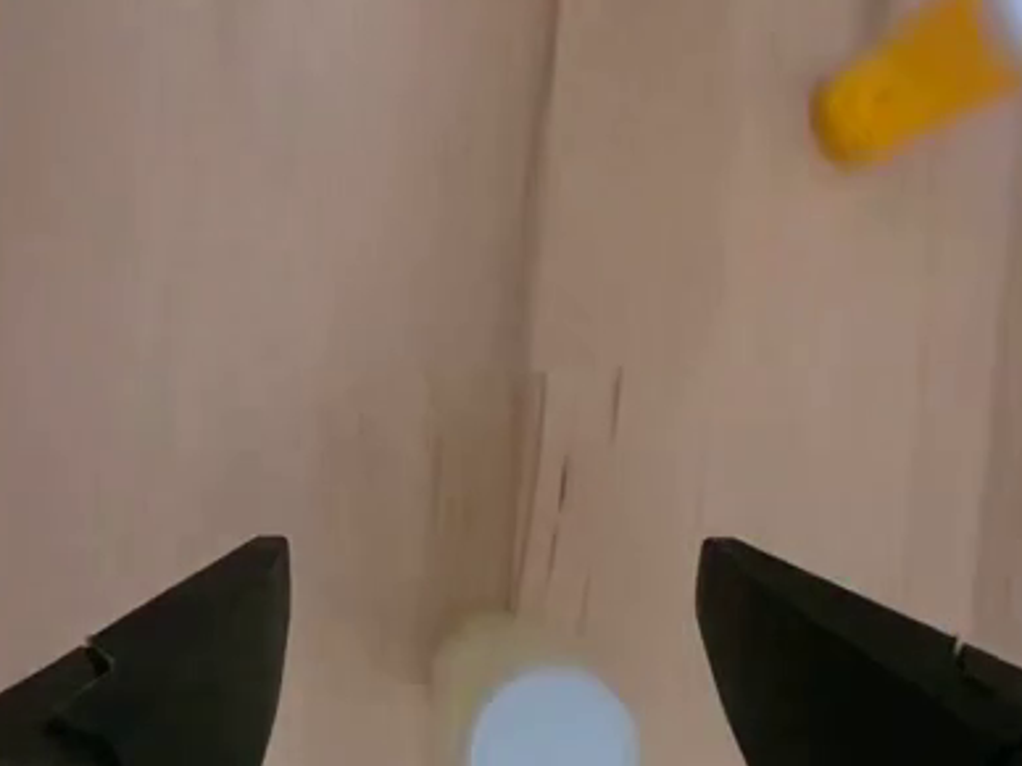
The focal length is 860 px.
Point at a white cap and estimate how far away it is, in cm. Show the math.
Pixel: (554, 746)
Edge pixels: (467, 755), (636, 755)
Size in the image = 636 - 467 = 169 px
True size ≈ 2.6 cm
Distance from the camera = focal length · true size / size in the image = 860 · 2.6 / 169 = 13.2 cm
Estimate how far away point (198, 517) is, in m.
0.180
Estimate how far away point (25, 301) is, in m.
0.177
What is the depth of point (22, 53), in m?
0.178
